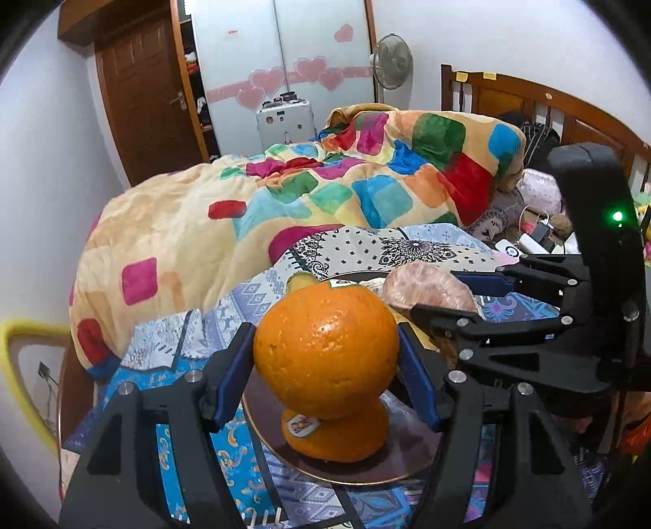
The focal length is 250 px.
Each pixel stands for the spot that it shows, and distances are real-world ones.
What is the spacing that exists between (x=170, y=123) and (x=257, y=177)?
1.912 meters

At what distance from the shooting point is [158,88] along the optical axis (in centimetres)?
145.7

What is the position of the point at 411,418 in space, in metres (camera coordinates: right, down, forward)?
(0.062, 0.113, 0.148)

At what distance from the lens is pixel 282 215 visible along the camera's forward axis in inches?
16.08

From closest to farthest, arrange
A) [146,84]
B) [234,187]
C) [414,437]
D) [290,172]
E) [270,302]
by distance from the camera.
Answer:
[414,437] < [270,302] < [234,187] < [290,172] < [146,84]

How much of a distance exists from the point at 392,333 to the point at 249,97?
76.70 inches

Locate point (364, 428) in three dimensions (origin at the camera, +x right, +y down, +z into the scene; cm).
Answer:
(2.0, 8.4, 10.6)

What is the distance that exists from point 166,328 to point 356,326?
32.9cm

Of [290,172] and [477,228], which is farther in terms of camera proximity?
[290,172]

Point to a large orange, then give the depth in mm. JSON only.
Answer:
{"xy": [326, 350], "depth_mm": 85}

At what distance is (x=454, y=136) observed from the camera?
0.498 meters

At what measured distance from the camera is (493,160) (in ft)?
1.438

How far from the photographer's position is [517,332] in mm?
92

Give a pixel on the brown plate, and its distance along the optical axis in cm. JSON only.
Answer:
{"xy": [366, 468], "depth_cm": 11.9}

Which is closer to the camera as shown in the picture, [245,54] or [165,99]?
[245,54]

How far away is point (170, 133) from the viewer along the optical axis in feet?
5.833

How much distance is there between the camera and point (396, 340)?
0.097 metres

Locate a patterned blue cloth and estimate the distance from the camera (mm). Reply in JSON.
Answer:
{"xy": [239, 462], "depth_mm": 137}

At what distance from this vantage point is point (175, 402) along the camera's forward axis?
56mm

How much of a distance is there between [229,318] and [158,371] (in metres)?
0.130

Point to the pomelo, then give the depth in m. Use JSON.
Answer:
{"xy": [427, 291], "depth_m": 0.168}
